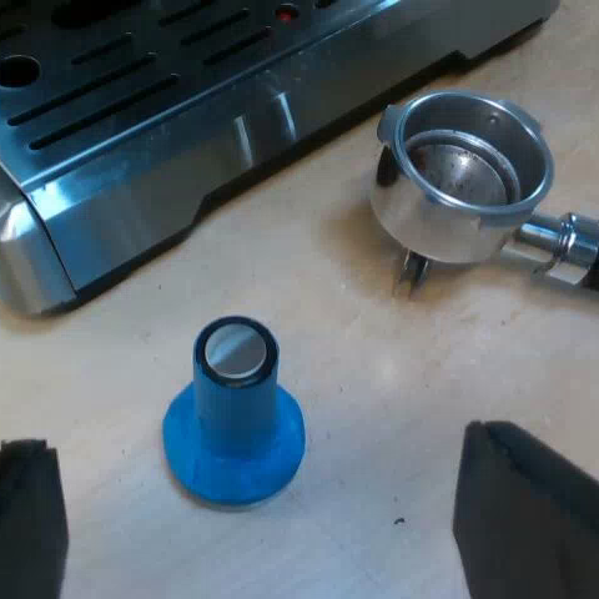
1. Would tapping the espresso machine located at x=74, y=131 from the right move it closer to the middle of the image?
No
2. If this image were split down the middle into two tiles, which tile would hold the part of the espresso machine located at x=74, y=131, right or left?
Left
